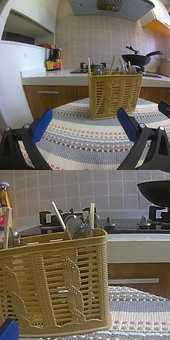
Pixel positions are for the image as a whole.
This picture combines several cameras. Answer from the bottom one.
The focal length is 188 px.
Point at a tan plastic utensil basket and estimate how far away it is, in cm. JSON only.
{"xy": [47, 286], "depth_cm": 24.5}
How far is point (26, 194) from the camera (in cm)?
93.4
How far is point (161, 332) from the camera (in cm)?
26.2
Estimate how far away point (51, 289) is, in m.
0.25
